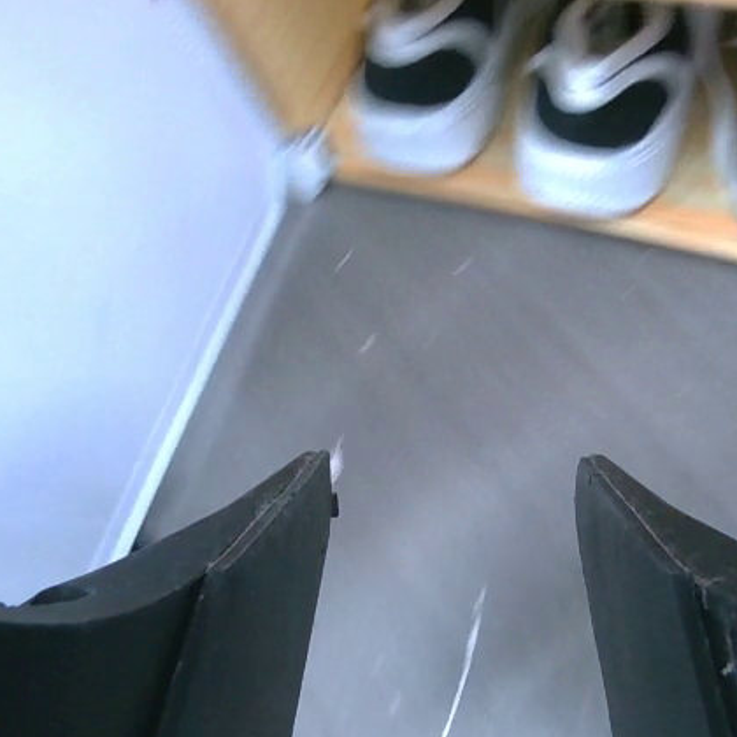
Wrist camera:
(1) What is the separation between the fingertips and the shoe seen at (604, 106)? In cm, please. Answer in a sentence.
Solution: The straight-line distance between the gripper tips and the shoe seen at (604, 106) is 20.9 centimeters.
